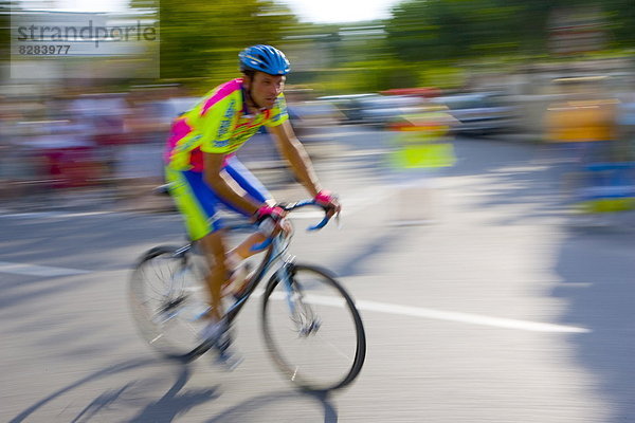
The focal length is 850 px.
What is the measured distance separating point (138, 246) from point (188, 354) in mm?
3771

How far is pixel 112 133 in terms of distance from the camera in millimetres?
11766

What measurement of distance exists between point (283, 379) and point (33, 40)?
15.3m

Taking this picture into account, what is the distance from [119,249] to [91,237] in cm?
81

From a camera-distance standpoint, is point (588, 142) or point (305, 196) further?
point (305, 196)

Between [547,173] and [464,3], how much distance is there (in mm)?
14931

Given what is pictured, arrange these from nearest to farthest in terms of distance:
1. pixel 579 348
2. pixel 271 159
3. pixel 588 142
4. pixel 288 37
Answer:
pixel 579 348, pixel 588 142, pixel 271 159, pixel 288 37

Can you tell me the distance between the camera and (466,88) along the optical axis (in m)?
25.2

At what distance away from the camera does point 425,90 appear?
948 centimetres

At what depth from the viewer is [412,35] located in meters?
32.0

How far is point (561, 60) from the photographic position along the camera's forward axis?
1257cm

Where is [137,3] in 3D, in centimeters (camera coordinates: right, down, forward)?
(-380, -438, 1791)

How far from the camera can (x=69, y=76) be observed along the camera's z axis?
49.2ft

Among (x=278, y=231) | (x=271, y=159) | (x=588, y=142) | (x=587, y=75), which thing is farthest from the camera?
(x=271, y=159)

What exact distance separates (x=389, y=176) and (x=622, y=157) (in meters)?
5.49

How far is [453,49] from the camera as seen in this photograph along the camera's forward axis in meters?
29.4

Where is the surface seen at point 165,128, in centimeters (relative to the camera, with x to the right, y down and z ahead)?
(-206, -113, 1155)

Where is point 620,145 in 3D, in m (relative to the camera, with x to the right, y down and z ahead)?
(3.30, -0.72, 9.25)

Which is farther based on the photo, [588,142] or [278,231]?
[588,142]

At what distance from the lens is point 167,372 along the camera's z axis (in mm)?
4867

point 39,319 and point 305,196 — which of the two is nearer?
point 39,319

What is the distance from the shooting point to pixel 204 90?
748 inches

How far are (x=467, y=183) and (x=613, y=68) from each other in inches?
227
